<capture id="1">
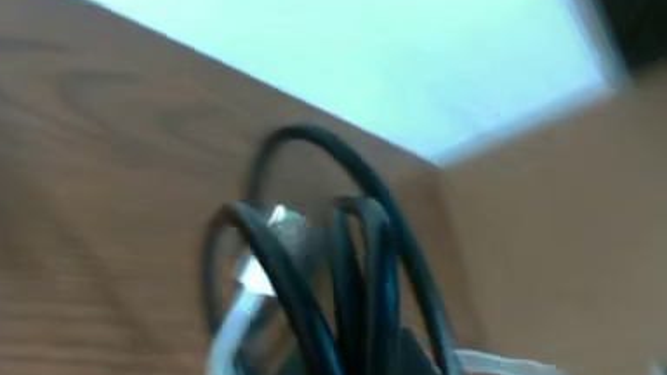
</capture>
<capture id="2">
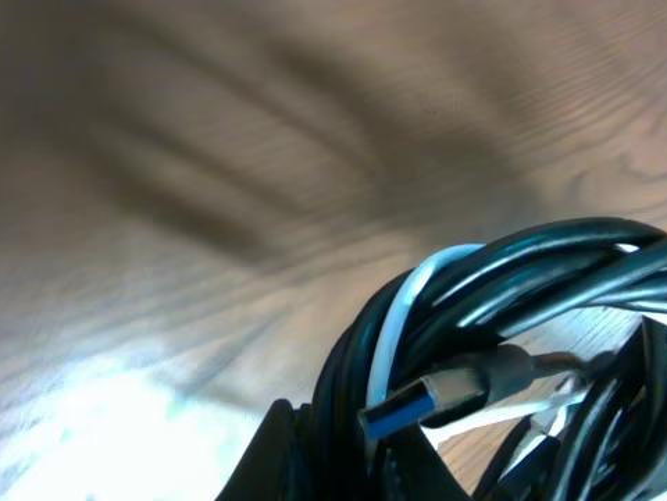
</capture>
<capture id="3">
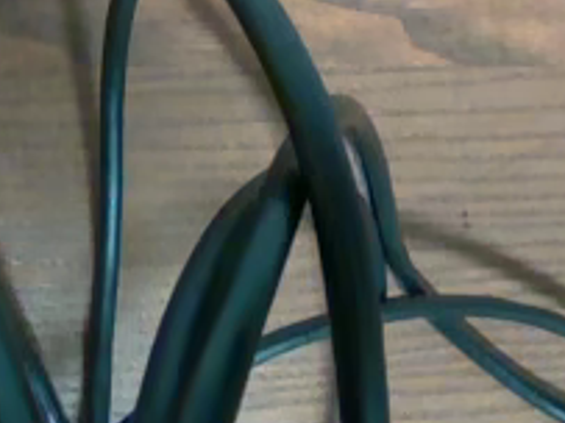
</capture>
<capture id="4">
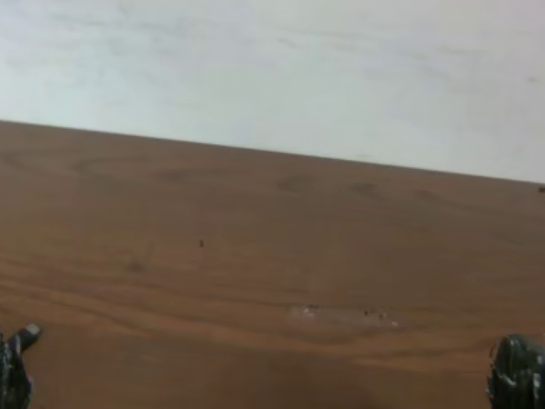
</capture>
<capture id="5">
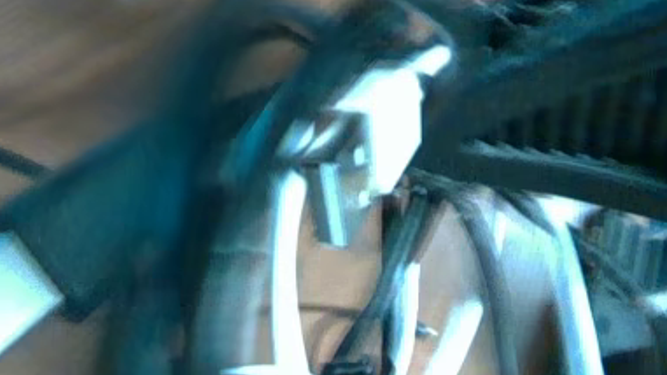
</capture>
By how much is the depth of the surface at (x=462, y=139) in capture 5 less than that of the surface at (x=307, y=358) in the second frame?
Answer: 12.6 cm.
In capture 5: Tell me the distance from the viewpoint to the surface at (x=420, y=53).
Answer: Approx. 11.1 cm.
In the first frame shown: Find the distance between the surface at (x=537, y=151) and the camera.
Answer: Approx. 103.9 cm.
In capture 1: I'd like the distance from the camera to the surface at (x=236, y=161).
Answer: Approx. 60.5 cm.
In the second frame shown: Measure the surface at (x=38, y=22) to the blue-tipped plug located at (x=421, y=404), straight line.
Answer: Approx. 21.0 cm.
